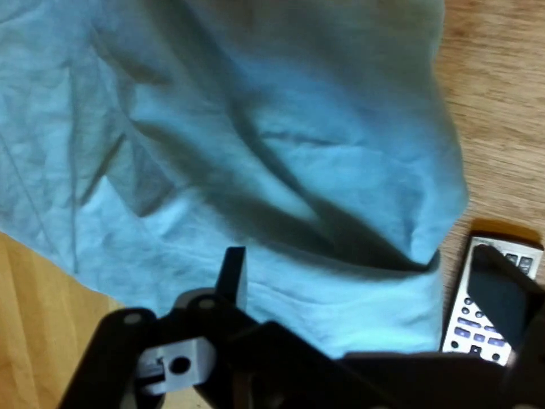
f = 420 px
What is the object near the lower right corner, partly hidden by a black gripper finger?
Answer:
It is a remote control with small buttons.
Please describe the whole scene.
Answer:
A crumpled light blue cloth covers much of a wooden surface, with a pale remote control lying to its right. Black gripper parts reach in from the bottom of the view.
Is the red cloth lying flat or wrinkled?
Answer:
The cloth is wrinkled, but it is blue rather than red.
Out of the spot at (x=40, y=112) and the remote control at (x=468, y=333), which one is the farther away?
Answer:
The remote control at (x=468, y=333).
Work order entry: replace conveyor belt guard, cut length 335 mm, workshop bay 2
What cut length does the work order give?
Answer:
335 mm
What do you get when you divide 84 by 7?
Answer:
Dividing 84 by 7 gives 12.
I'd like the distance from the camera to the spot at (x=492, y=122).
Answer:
29.5 centimetres.
